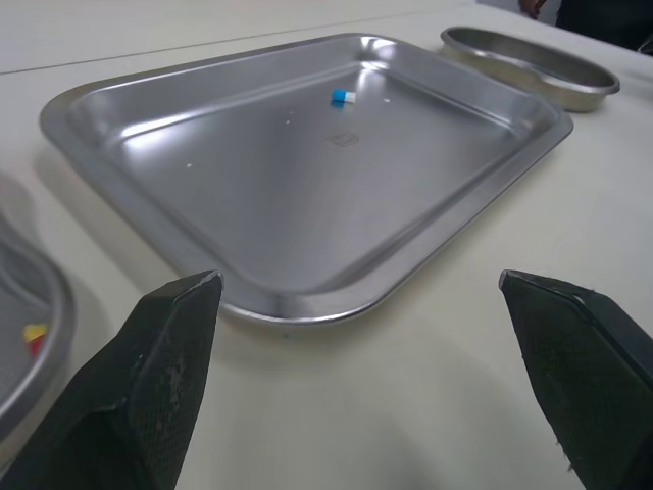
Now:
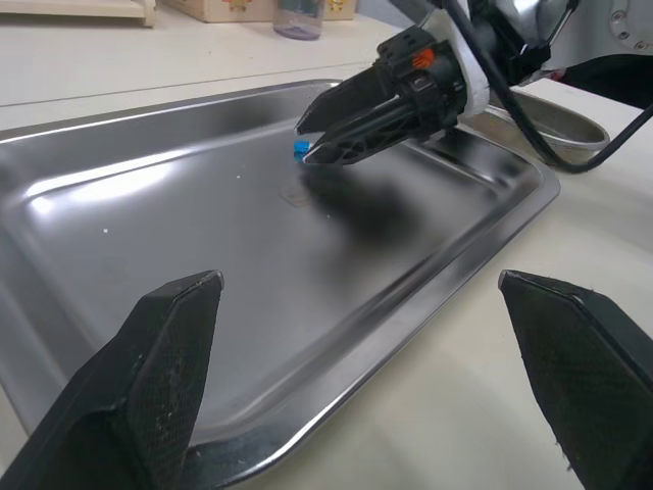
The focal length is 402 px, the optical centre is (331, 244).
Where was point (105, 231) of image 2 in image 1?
[188, 165]
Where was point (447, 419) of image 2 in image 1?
[480, 296]
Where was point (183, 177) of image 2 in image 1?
[243, 121]
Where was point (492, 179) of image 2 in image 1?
[511, 121]
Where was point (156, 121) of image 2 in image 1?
[216, 73]
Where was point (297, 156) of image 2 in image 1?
[335, 104]
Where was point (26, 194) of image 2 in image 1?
[122, 135]
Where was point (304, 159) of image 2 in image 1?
[342, 107]
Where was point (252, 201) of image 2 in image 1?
[305, 141]
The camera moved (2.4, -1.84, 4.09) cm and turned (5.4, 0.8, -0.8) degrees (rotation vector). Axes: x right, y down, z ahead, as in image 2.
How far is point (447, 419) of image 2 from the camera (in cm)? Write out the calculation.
Match in image 1: (480, 296)
Lens distortion: small
Corrected for the turn = (480, 296) rotated by (-5.4, -0.8, 0.8) degrees = (475, 337)
Parallax in y = 337 − 419 = -82 px
Pixels from centre = 337 − 244 = 93 px
Depth = (focal length × move down − pixels from centre × move ahead) / parallax = (402 × (-1.84) − 93 × 4.09) / (-82) = (-739.68 − 380.37) / (-82) = -1120.05 / (-82) = 13.7 cm
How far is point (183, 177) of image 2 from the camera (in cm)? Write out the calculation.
Match in image 1: (243, 121)
Lens distortion: small
Corrected for the turn = (243, 121) rotated by (-5.4, -0.8, 0.8) degrees = (241, 160)
Parallax in x = 241 − 183 = 58 px
Pixels from centre = 241 − 331 = -90 px
Depth = (focal length × move right − pixels from centre × move ahead) / parallax = (402 × 2.4 − (-90) × 4.09) / 58 = (964.8 − (-368.1)) / 58 = 1332.9 / 58 = 23.0 cm
